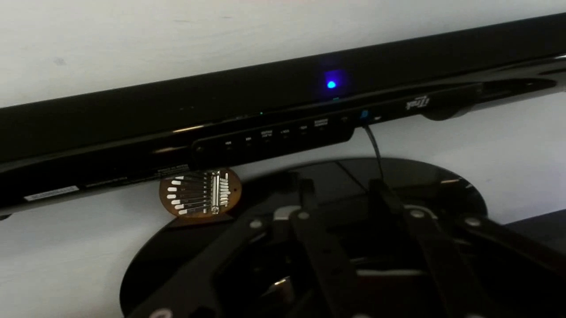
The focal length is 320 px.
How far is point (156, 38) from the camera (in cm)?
26.4
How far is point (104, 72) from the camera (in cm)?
26.4
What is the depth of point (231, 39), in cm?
27.6
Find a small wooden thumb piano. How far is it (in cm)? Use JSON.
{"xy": [201, 194], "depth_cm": 27.7}
